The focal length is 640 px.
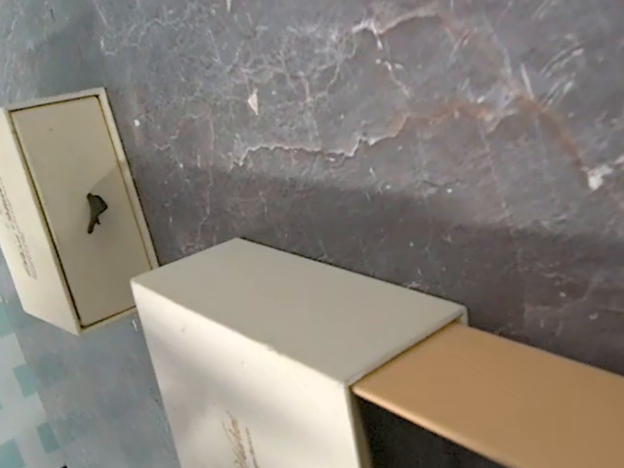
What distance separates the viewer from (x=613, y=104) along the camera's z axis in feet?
0.317

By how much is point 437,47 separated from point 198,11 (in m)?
0.086

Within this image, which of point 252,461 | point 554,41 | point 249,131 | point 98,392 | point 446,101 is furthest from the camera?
point 98,392

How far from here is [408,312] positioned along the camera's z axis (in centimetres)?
13.6

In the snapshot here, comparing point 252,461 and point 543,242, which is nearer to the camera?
point 543,242

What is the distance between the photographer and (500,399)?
0.105m

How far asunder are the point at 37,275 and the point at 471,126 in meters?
0.201

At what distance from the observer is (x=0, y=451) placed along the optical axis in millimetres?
628

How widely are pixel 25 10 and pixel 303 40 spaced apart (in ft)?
0.615

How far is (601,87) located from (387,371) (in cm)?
5.9

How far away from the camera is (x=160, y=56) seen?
21.0 cm

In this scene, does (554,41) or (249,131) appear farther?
(249,131)

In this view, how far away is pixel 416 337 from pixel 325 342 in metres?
0.019

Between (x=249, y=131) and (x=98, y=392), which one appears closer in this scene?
(x=249, y=131)

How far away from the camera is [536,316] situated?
11.9cm

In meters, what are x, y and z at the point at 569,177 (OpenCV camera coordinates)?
(0.044, -0.009, 0.106)

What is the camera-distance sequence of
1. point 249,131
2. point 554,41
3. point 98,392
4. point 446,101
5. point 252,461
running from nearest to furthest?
point 554,41 < point 446,101 < point 252,461 < point 249,131 < point 98,392

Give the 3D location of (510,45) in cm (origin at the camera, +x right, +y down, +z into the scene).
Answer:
(3.5, -3.0, 10.9)

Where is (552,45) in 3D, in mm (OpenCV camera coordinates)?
(40, -28, 103)

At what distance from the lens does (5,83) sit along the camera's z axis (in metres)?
0.348

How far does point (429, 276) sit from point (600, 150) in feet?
0.163

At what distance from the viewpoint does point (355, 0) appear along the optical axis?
0.136 metres

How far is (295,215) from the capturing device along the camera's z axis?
0.175 meters
